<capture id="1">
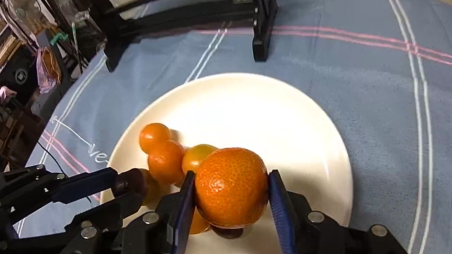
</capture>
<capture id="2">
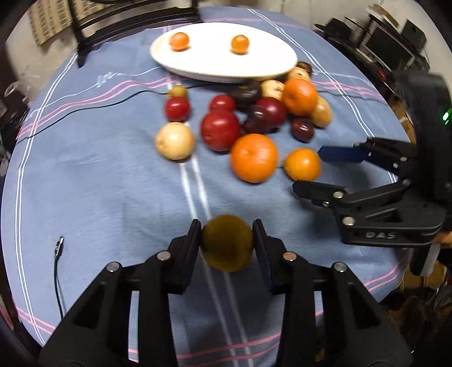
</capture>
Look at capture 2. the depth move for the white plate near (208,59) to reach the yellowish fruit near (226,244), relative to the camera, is closer
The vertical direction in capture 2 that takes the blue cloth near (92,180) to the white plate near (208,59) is up.
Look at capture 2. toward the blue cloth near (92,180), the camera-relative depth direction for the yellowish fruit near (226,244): farther
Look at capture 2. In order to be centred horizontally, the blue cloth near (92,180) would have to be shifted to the right.
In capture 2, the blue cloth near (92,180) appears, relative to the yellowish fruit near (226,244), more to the left.
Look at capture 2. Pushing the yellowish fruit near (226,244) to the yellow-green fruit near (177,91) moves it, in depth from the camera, farther
